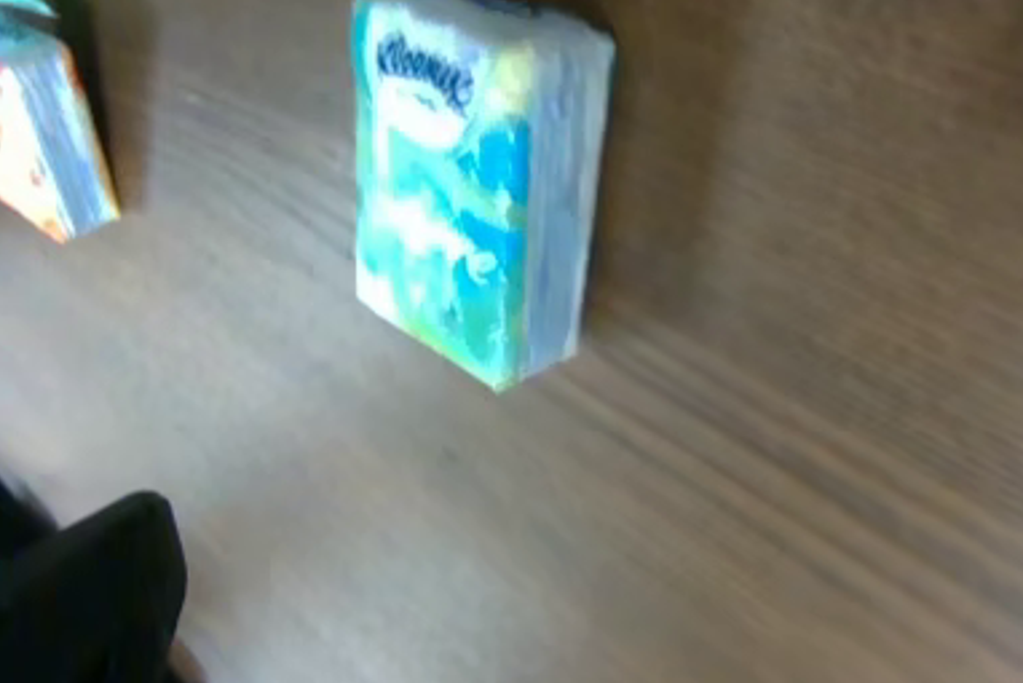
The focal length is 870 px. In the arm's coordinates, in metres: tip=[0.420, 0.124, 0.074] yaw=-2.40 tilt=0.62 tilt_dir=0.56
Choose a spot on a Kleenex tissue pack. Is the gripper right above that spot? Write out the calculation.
Kleenex tissue pack: pixel (486, 79)
Where the gripper would land: (862, 301)
Offset right in the picture ≈ -0.063 m
Offset up in the picture ≈ 0.038 m
Picture right, in the arm's axes = (cos(yaw), sin(yaw)) = (cos(-2.40), sin(-2.40)) = (-0.737, -0.675)
Picture up, in the arm's axes = (-sin(yaw), cos(yaw)) = (0.675, -0.737)
Move = offset right × picture right + offset up × picture up = -0.063 × (-0.737, -0.675) + 0.038 × (0.675, -0.737) = (0.072, 0.015) m
Goal = tip + move = (0.420, 0.124) + (0.072, 0.015) = (0.492, 0.139) m
Distance to move = √(0.072² + 0.015²) = 0.074 m
Lined up (within 0.02 m)? 0.074 ≥ 0.02, so no
